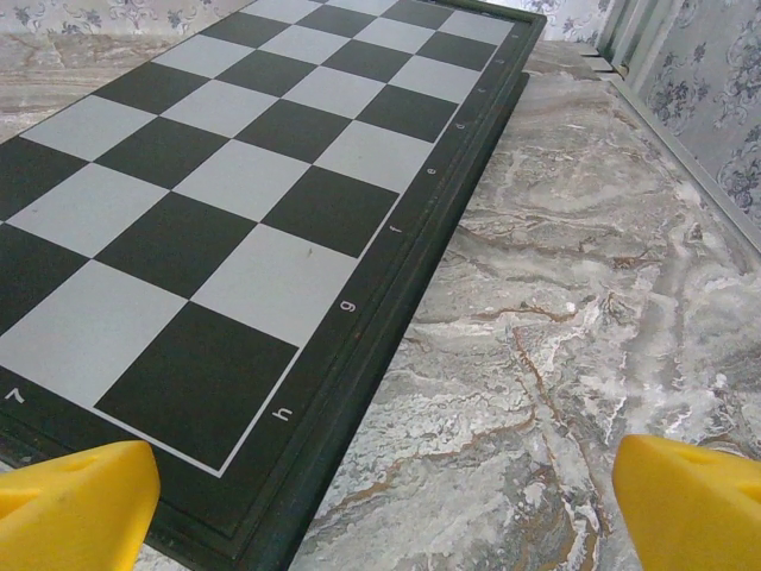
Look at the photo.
(1) From the fingertips, how would one move along the gripper's axes to arrive at the chequered board at pixel (x=194, y=214), in cm?
Solution: Left: 6.9 centimeters, up: 2.3 centimeters, forward: 9.5 centimeters.
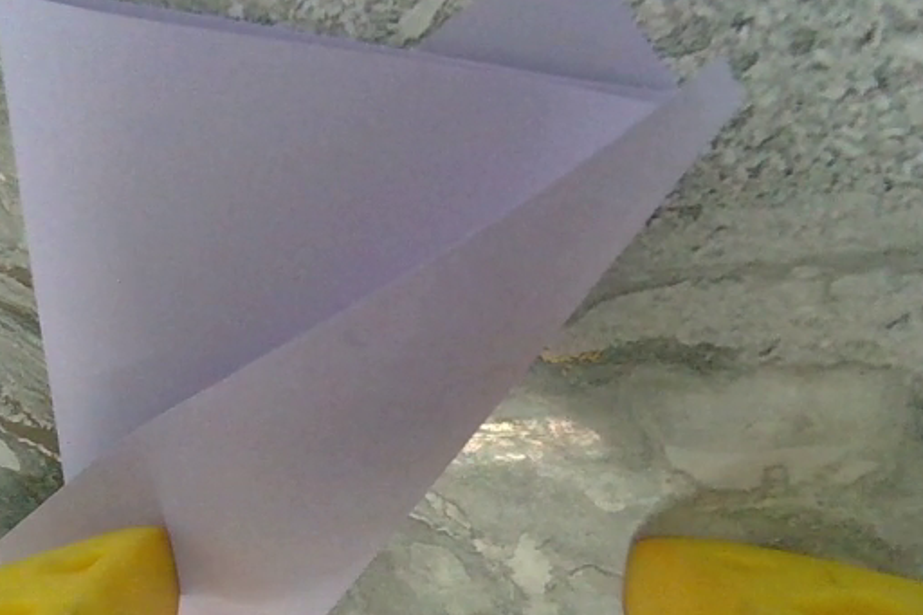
(2) From the fingertips, how would one move along the gripper's axes to arrive at the paper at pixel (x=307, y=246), in cm?
Solution: Left: 1.3 centimeters, up: 4.1 centimeters, forward: 0.8 centimeters.
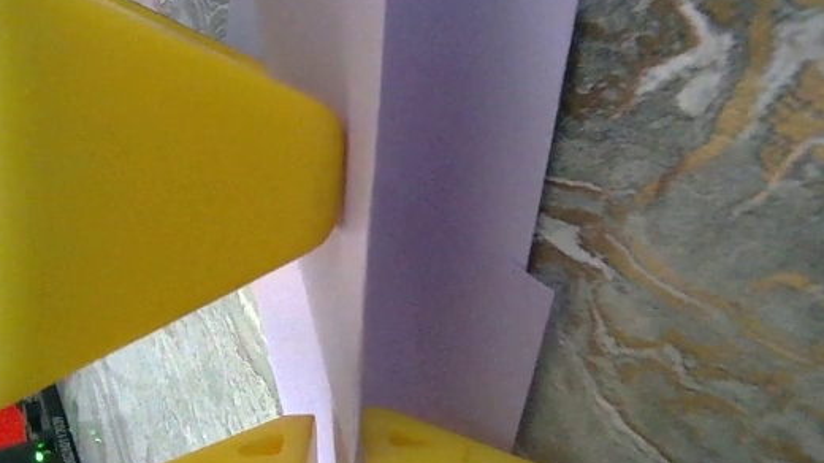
(3) From the fingertips, how would one move along the gripper's axes to arrive at the paper at pixel (x=433, y=40), in cm?
Solution: Right: 1.2 centimeters, up: 5.7 centimeters, forward: 1.2 centimeters.
